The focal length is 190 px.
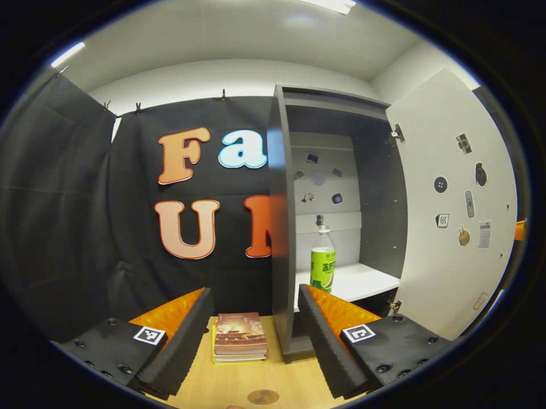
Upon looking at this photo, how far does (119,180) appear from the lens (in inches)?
27.09

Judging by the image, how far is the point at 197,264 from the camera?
2.551ft

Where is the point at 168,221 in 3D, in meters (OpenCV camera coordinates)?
(-0.502, 0.092, 0.768)

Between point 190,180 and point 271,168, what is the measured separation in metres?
0.44

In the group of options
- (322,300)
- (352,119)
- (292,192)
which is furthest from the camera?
(352,119)

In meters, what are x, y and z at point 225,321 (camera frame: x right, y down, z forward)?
(-0.167, 0.510, 0.542)

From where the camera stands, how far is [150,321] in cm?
7.0

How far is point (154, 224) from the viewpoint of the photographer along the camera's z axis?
2.499 ft

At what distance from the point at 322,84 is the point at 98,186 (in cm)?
220.4

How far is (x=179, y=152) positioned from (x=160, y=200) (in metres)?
0.29

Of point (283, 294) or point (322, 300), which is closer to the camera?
point (322, 300)

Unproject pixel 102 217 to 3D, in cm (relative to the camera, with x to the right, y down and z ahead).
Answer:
(-80.9, 7.1, 58.5)

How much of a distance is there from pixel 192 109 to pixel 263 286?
1.15 meters

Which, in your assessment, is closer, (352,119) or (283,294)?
(283,294)

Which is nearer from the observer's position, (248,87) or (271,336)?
(271,336)

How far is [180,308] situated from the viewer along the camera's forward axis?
97 mm

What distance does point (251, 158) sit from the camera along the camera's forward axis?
0.84 m

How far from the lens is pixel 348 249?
2.297 feet

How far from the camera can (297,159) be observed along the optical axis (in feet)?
2.34

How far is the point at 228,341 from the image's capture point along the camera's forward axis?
0.42m

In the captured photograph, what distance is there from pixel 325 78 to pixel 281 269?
2252 millimetres

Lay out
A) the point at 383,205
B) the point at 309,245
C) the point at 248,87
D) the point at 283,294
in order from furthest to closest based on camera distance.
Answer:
the point at 248,87 → the point at 309,245 → the point at 383,205 → the point at 283,294

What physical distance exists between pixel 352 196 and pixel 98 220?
116.5 cm
